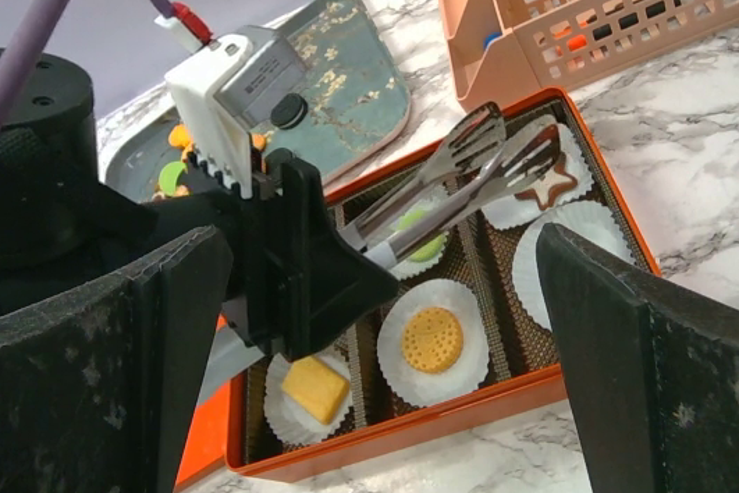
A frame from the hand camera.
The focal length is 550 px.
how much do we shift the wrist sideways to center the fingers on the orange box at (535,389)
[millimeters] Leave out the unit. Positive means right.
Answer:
88
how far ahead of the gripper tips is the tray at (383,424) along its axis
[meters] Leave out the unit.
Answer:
0.017
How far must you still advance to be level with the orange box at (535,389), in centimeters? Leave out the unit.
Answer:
2.6
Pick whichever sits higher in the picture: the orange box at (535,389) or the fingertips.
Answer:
the fingertips
